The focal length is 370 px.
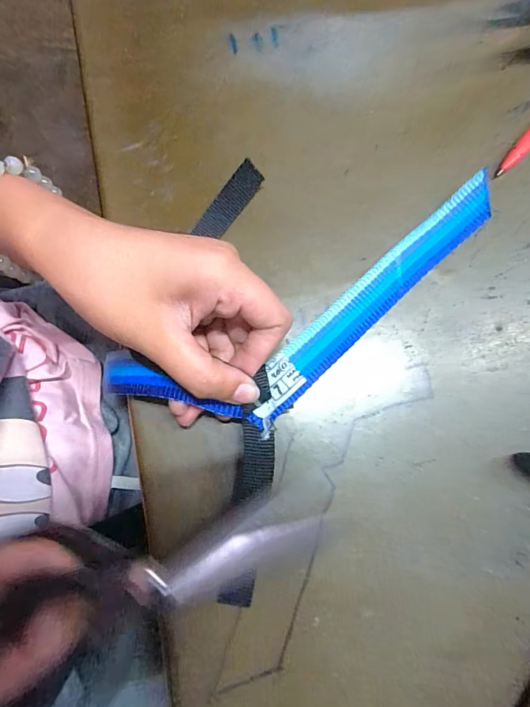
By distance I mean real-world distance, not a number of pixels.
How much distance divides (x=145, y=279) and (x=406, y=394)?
0.152m

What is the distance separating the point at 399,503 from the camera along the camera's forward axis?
197 millimetres

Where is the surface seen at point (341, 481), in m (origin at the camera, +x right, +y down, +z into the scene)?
(0.041, 0.069, 0.199)

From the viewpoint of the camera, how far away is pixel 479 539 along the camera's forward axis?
0.640 feet

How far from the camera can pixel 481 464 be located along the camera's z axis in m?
0.202

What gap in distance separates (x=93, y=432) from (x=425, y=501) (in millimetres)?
250

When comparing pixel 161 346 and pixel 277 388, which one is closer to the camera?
pixel 161 346

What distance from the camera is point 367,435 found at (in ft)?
0.672

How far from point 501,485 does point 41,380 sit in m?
0.324

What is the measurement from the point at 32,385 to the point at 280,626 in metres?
0.245

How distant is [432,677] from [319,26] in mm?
389

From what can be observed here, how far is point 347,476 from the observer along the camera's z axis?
0.199m

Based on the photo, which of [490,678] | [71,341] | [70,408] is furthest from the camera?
[71,341]

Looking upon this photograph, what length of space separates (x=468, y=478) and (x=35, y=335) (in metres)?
0.338

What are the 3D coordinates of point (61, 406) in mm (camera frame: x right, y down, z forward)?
(-162, 42, 294)

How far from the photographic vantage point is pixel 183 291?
16.1 cm

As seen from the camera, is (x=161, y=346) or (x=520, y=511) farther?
(x=520, y=511)

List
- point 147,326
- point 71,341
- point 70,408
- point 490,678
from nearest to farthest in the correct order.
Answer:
point 147,326 < point 490,678 < point 70,408 < point 71,341

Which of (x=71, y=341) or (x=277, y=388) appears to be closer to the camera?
(x=277, y=388)

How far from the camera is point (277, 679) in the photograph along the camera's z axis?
0.591ft

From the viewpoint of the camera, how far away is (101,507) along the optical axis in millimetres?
287

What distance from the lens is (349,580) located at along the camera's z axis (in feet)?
0.619

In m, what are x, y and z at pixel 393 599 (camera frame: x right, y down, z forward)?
(0.065, 0.125, 0.188)
